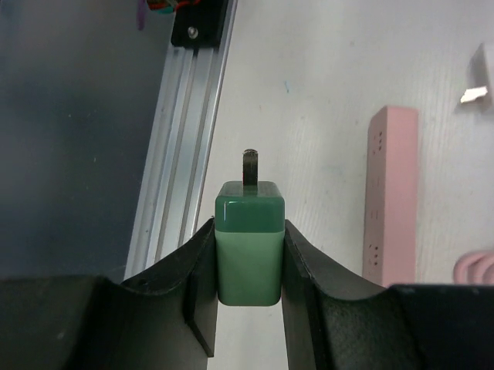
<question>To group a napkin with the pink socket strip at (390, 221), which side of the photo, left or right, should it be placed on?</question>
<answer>right</answer>
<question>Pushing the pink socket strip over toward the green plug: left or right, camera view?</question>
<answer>left</answer>
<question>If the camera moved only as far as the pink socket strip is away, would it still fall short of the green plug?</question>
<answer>no</answer>
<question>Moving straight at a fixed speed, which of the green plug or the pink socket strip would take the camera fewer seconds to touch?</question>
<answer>the green plug</answer>
